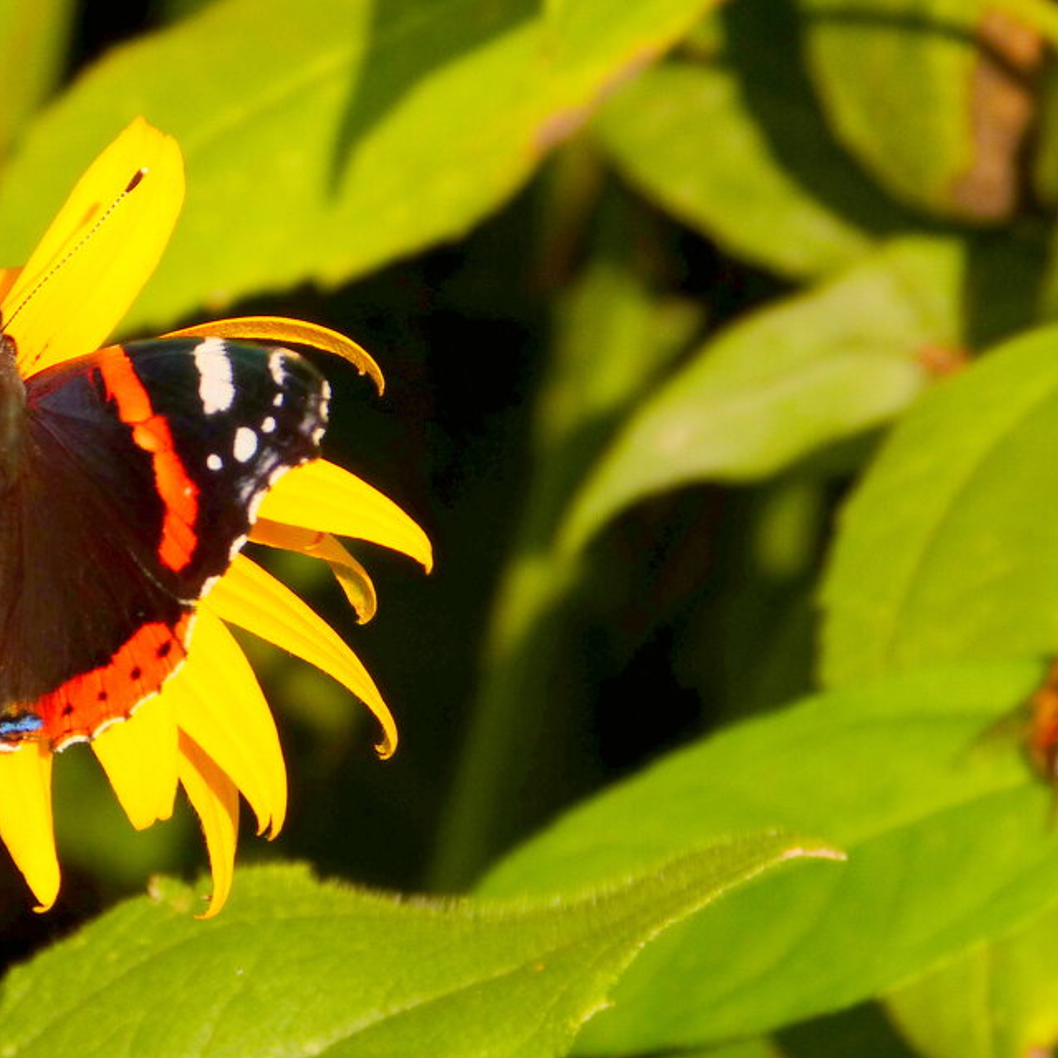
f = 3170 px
camera to the green leaf near (785, 383) distance pls
(in inches)
14.8 in from the camera.
